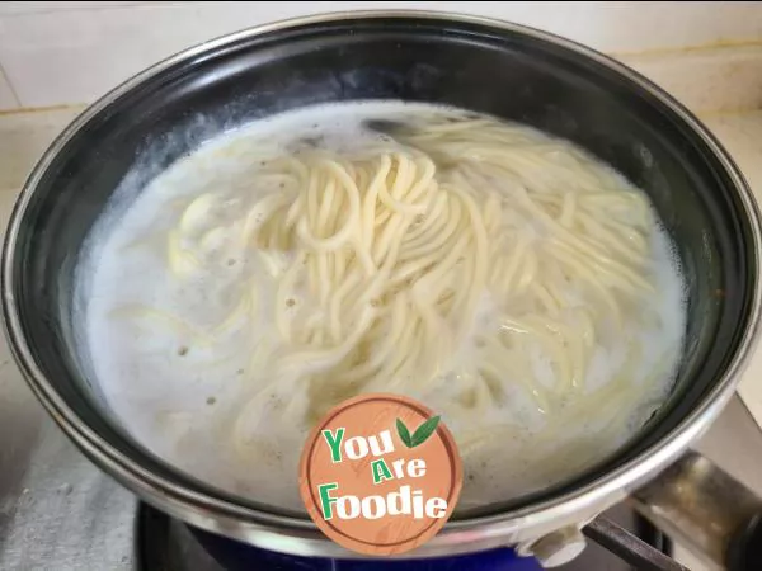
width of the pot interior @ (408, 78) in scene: 27.0 cm.
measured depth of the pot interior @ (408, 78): 57.7 cm.
